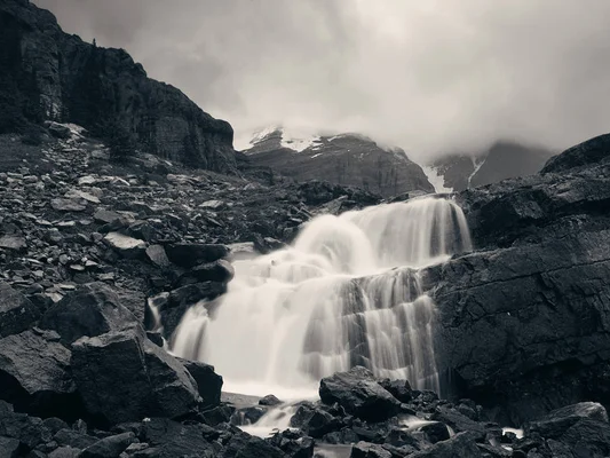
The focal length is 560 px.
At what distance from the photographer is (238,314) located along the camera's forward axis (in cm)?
3235

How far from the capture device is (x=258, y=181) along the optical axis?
2858 inches

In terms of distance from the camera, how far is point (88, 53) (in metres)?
68.1

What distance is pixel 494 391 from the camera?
26200 mm

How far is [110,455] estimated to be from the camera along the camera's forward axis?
14167 mm

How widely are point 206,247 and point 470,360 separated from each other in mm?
18812

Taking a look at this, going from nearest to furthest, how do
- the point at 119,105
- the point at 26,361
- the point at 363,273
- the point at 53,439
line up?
the point at 53,439 < the point at 26,361 < the point at 363,273 < the point at 119,105

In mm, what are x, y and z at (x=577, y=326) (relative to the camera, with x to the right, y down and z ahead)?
(13608, 4889, 27545)

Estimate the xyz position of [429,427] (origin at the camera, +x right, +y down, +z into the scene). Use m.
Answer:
(4.24, 6.74, 18.84)

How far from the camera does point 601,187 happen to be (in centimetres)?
3333

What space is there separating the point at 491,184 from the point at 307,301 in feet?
61.3

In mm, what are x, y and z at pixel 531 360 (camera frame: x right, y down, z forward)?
(10934, 6323, 26655)

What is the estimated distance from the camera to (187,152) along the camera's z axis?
6811cm

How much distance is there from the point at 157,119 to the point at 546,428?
58.9m

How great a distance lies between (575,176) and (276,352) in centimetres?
2248

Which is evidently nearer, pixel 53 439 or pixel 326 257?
pixel 53 439

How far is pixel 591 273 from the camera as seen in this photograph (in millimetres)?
28748

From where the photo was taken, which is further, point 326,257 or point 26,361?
point 326,257

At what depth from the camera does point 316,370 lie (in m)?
27.4

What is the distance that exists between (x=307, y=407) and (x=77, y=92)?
56.3m

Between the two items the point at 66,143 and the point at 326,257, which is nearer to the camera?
the point at 326,257

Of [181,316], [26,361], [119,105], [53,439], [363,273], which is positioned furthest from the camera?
[119,105]

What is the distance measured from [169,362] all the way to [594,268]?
2222 cm
